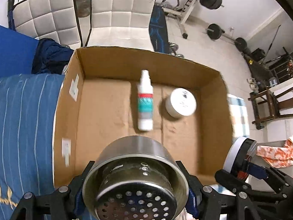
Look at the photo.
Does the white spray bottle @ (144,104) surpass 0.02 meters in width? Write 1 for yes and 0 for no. 1
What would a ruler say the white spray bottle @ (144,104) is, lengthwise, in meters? Around 0.135 meters, longest side.
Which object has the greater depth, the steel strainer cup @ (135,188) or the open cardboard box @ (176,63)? The open cardboard box is the more distant one.
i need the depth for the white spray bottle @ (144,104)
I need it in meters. Its depth is about 0.275 meters.
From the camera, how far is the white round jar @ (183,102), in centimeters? Somewhere near 28.5 centimeters.
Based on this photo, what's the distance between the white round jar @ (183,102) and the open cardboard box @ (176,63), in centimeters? Close to 9.1 centimeters.
